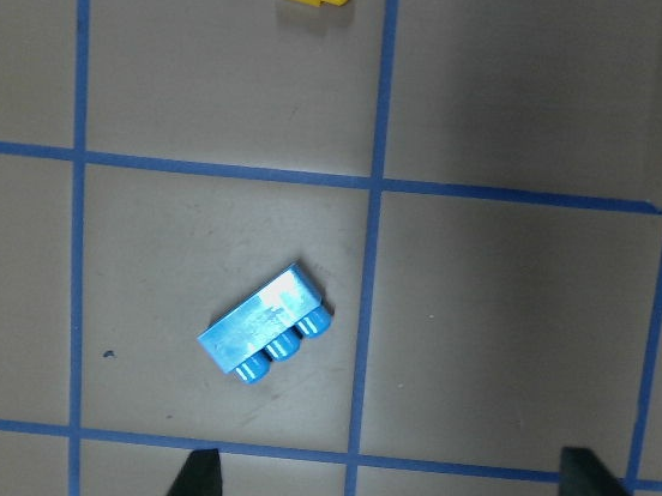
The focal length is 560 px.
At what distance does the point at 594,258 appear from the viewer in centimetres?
44.5

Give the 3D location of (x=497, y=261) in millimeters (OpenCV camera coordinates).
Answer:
(136, 11, 449)

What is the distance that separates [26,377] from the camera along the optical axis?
0.482 meters

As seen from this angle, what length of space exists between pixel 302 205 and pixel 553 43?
23.3 centimetres

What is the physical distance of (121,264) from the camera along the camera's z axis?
0.467 meters

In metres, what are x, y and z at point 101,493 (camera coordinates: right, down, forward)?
(-0.202, 0.216, 0.491)

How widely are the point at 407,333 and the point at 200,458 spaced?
337 mm

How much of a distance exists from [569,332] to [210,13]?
15.17 inches

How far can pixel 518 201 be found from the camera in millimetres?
443

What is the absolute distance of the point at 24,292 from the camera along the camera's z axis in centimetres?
47.4

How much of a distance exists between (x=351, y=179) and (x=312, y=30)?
119mm

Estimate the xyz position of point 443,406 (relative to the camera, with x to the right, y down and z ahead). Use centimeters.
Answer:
(9.5, 13.5, 46.5)

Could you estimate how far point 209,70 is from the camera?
445 mm

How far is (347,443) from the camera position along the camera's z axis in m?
0.473

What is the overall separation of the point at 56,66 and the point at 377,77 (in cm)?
25.4

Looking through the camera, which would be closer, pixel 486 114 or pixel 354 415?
pixel 486 114

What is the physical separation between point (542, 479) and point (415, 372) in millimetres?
146

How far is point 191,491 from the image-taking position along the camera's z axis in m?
0.122

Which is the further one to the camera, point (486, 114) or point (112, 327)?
point (112, 327)

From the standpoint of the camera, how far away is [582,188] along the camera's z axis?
43.9cm
